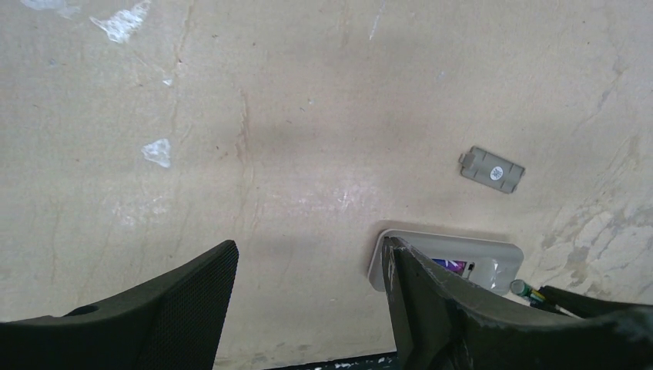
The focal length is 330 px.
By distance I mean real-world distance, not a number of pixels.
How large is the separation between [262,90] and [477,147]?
0.16 meters

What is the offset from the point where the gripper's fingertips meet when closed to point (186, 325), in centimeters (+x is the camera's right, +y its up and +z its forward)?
(-3.4, -1.6, -5.3)

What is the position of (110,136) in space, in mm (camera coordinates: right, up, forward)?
(-127, 30, 188)

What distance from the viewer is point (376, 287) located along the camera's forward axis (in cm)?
25.7

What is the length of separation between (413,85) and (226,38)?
4.78 inches

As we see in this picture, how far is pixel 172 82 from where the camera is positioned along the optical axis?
0.19 metres

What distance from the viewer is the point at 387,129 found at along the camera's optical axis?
22.8 cm

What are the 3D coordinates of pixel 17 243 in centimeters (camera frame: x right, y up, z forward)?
(-18.7, -3.3, 19.4)

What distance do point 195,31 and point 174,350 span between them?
164 millimetres

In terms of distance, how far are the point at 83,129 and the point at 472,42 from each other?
24.8 cm

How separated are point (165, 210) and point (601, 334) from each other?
0.718ft

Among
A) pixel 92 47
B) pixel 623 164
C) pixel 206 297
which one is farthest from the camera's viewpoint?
pixel 623 164

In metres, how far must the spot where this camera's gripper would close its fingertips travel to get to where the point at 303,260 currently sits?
0.10

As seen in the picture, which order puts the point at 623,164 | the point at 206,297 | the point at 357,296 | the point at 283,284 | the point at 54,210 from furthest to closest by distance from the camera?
the point at 623,164
the point at 357,296
the point at 283,284
the point at 54,210
the point at 206,297

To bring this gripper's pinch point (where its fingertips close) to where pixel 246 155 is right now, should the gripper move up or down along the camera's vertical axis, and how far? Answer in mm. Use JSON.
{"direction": "up", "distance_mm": 45}

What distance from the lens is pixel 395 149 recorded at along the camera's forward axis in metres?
0.23

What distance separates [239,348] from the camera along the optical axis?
25.7 centimetres

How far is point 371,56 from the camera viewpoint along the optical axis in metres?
0.21

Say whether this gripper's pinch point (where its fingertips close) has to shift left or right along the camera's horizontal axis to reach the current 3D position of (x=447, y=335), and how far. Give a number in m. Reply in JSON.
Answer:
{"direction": "right", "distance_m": 0.037}

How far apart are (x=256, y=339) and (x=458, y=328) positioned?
22.0 centimetres

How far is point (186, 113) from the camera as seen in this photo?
7.66 inches

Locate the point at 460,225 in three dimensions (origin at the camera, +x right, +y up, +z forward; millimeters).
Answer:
(106, -31, 271)

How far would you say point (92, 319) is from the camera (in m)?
0.06

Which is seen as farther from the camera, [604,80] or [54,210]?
[604,80]

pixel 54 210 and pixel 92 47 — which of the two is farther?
pixel 54 210

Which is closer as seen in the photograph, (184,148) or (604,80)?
(184,148)

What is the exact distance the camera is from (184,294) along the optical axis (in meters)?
0.09
